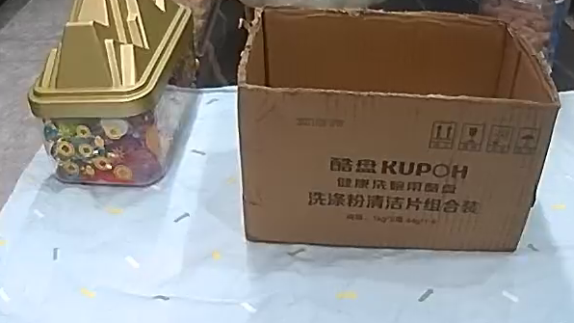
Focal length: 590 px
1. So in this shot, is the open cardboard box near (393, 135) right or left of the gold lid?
Right.
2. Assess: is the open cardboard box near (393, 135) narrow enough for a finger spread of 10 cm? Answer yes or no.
No.
